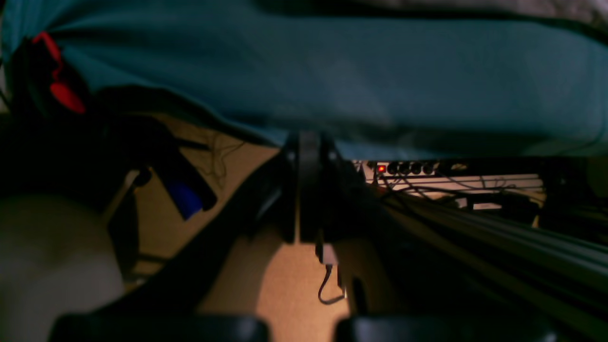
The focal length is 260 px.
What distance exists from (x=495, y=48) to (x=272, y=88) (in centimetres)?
16.9

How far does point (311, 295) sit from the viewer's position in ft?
3.197

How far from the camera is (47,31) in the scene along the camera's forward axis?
0.610ft

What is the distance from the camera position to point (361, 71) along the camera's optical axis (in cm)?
18.9

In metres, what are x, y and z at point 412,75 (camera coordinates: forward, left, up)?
(0.190, -0.076, 0.073)

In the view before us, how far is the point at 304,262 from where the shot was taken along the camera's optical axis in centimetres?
96.8

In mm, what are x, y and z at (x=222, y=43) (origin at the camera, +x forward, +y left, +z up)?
(188, 63, 95)

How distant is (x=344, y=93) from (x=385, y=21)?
0.199ft

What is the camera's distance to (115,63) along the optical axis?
18.7 centimetres

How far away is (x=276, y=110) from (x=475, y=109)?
148mm

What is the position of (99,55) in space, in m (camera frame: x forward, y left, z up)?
(0.186, 0.153, 0.086)

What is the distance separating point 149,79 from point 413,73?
0.193 m

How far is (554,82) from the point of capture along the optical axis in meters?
0.192

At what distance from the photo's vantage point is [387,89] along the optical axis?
0.622 ft

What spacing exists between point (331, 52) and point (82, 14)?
0.185 m

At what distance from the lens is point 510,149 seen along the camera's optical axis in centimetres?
20.7

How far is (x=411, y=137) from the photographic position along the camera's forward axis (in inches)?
7.78

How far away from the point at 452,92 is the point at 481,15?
0.061 metres
